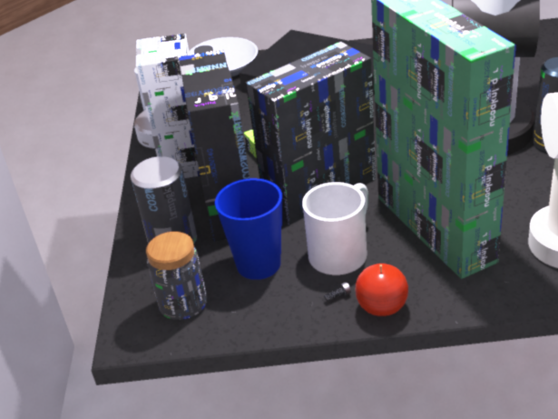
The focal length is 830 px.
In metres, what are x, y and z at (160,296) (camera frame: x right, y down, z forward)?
(-0.142, 0.104, 1.003)

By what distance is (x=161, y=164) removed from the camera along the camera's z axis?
1.08m

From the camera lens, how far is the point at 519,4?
1.10m

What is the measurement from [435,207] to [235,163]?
257mm

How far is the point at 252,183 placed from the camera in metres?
1.05

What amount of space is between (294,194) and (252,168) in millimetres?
157

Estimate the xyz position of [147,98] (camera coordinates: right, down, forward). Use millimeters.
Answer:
(-183, -154, 1169)

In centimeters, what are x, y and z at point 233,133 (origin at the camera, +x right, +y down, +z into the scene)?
(-5.6, -9.5, 103.7)

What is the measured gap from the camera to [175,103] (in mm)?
1178

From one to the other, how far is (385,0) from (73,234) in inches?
63.36

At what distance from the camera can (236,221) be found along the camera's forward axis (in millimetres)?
995

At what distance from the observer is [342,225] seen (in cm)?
101.0

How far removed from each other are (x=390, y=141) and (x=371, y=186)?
134 mm

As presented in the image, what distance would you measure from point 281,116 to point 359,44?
0.46m

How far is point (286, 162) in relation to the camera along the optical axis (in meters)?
1.08

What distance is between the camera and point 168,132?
120.6 centimetres

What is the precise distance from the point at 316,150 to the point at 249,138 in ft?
0.65

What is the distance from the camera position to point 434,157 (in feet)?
3.22
